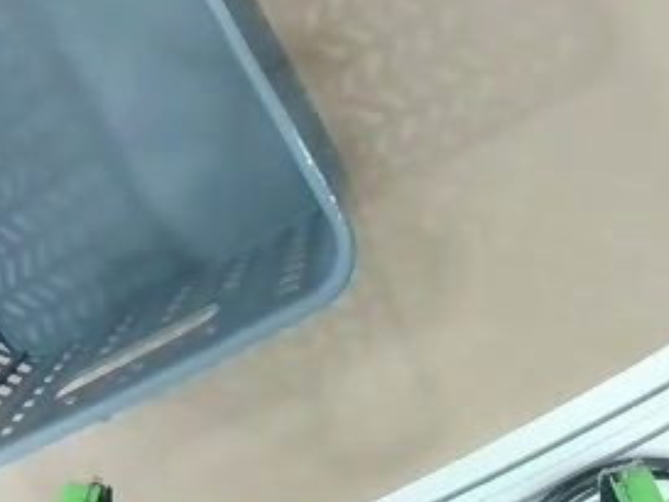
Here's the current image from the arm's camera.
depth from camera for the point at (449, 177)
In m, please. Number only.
0.407
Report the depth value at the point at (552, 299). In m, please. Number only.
0.419
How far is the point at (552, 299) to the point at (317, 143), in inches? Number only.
6.3
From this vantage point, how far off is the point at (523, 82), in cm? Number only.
39.3
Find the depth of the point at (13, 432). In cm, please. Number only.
33.3
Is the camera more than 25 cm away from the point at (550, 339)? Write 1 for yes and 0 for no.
1
